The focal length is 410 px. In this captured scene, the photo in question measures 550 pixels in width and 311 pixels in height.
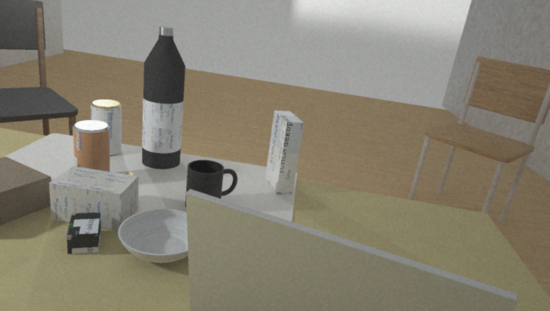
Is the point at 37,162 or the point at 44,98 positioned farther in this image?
the point at 44,98

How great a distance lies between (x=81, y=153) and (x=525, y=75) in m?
2.20

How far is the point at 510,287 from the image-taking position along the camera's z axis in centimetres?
70.0

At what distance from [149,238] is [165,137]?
30.1 cm

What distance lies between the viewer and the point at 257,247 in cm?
42.5

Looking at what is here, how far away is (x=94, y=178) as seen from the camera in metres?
0.71

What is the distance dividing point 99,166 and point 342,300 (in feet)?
1.94

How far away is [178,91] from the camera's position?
35.73 inches

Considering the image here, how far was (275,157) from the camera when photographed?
915mm

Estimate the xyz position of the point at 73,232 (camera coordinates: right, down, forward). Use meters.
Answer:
(-0.301, 0.116, 0.620)

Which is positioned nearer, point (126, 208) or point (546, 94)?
point (126, 208)

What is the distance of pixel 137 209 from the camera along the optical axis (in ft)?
2.52

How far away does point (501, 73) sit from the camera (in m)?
2.24

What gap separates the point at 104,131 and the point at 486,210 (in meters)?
1.86

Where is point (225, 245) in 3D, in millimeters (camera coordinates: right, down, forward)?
(-53, 97, 444)

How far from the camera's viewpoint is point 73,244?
0.62 metres

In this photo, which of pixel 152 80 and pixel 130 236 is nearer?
pixel 130 236
